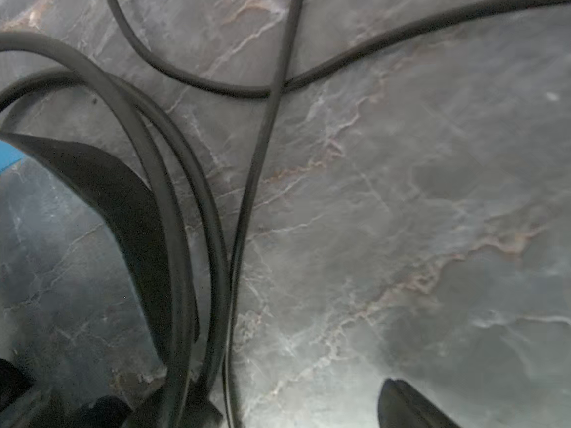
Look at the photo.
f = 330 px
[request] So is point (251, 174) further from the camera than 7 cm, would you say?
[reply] yes
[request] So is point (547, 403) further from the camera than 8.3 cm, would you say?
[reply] yes
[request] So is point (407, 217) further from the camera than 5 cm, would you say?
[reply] yes
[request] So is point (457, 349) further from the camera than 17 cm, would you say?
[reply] no
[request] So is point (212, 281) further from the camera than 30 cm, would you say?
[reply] no
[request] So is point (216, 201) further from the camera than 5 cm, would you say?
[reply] yes
